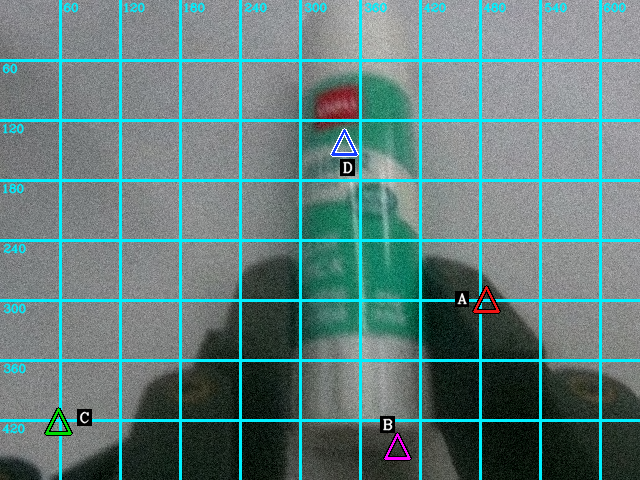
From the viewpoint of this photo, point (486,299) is 76 millimetres away.
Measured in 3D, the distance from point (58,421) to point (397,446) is 67 millimetres.
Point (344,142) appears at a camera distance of 90 millimetres.
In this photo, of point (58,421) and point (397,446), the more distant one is point (58,421).
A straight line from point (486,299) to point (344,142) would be 34 millimetres long.
